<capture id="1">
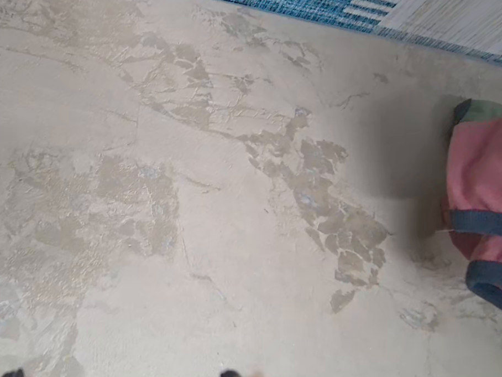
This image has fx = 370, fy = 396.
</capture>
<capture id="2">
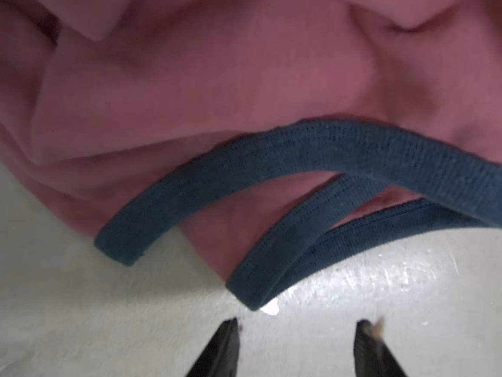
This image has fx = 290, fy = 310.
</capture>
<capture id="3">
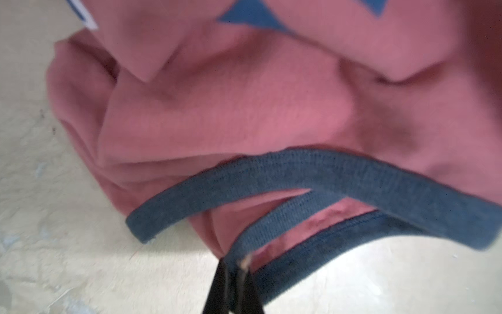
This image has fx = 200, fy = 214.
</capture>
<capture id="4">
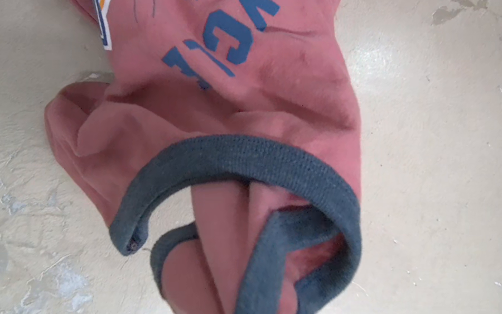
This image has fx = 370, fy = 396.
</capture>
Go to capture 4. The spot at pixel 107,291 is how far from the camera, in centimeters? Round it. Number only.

26

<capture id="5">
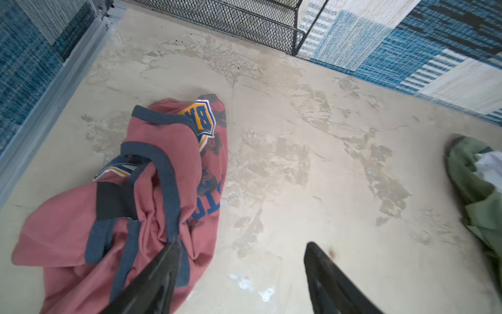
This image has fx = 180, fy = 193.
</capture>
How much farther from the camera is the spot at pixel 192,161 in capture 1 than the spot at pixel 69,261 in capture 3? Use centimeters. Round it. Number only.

24

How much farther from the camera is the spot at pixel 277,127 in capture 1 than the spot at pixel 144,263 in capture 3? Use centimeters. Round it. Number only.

31

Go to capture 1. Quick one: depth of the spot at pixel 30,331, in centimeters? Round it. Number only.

22

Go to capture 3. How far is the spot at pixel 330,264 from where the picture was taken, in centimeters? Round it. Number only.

14

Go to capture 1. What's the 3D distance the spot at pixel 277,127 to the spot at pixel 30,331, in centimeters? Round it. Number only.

31

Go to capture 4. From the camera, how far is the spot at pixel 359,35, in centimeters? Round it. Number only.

33

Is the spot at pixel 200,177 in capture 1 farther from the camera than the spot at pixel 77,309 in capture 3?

yes

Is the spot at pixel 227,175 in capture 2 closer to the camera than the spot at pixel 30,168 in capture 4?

yes

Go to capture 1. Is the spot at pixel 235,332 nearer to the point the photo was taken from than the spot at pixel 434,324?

yes

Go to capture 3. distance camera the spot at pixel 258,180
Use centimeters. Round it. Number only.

9

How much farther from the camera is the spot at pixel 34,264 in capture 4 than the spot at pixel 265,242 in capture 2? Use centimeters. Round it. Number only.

13

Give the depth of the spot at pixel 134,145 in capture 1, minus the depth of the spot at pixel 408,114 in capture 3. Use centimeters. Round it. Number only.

25

